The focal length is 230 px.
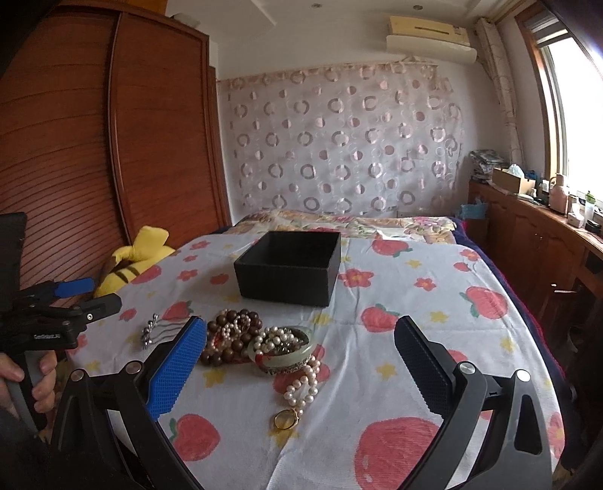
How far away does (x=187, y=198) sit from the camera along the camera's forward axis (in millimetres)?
1137

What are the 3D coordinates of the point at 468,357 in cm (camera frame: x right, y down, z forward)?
(17.6, 10.8, 17.7)

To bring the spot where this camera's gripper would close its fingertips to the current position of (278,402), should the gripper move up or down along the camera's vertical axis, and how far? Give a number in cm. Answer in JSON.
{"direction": "down", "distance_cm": 9.3}

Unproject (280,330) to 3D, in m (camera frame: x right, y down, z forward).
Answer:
(-0.021, 0.079, 0.231)

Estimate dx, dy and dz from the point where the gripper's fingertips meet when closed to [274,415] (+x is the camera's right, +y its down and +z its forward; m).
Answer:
(-0.023, 0.099, 0.030)

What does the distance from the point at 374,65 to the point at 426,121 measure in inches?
27.74

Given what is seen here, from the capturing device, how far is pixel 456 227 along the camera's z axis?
1157 mm

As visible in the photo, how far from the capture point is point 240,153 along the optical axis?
218.4 centimetres

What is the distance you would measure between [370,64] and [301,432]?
2.399m

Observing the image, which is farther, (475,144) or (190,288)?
(475,144)

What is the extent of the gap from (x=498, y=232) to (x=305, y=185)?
178.3 cm

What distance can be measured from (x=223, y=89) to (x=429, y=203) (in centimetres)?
239.7

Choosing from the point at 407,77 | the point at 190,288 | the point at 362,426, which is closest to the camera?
the point at 362,426

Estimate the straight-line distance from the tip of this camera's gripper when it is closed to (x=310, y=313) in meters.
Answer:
0.158

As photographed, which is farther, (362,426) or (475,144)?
(475,144)

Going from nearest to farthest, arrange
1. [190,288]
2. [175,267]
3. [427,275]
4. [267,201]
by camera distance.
[427,275] < [190,288] < [175,267] < [267,201]

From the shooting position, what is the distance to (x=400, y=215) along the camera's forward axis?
6.787 ft

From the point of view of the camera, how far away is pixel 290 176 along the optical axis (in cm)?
218.3

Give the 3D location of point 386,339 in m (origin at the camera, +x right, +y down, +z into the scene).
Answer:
(0.094, 0.092, 0.228)

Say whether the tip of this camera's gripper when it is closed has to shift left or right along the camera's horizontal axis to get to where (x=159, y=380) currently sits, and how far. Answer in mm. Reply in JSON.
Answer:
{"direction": "left", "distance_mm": 50}

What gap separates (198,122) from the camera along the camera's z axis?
3.671 ft

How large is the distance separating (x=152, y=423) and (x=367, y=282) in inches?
12.71

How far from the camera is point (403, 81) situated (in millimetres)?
1504

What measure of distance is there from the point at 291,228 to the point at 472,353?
3.990 ft

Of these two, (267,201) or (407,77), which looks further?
(267,201)

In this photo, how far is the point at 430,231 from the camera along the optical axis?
45.01 inches

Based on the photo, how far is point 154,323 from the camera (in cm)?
26.2
